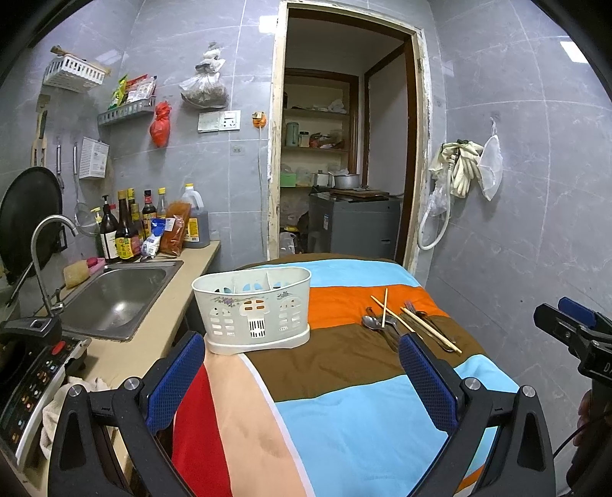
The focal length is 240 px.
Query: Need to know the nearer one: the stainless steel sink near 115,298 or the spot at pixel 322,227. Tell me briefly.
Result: The nearer one is the stainless steel sink near 115,298.
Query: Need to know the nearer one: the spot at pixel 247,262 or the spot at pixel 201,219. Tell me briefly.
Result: The nearer one is the spot at pixel 201,219.
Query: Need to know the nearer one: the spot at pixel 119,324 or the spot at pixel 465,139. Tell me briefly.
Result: The nearer one is the spot at pixel 119,324.
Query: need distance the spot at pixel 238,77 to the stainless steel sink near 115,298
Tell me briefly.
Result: Straight line: 97 centimetres.
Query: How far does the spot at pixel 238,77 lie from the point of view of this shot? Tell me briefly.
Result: Close to 70 centimetres.
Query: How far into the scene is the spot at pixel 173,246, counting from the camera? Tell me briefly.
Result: That's 77 centimetres.
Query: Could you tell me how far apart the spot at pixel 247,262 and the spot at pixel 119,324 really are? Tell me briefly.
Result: 60 centimetres
